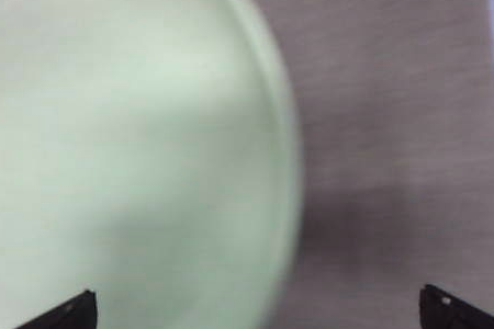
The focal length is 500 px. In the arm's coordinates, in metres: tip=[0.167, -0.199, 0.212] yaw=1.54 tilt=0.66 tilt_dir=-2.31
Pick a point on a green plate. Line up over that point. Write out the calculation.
Green plate: at (88, 182)
Where the gripper would land: (430, 261)
Offset right in the image: about -0.101 m
Offset up in the image: about 0.040 m
Image right, in the arm's axes = (cos(yaw), sin(yaw)) = (cos(1.54), sin(1.54)) = (0.031, 1.000)
Image up, in the arm's axes = (-sin(yaw), cos(yaw)) = (-1.000, 0.031)
Move = offset right * image right + offset up * image up = -0.101 * (0.031, 1.000) + 0.040 * (-1.000, 0.031) = (-0.043, -0.100) m
New position = tip + move = (0.167, -0.199) + (-0.043, -0.100) = (0.124, -0.299) m
Length of the move = sqrt((-0.043)^2 + (-0.100)^2) = 0.109 m
Lined up before the move (within 0.02 m)? 0.109 >= 0.02, so no
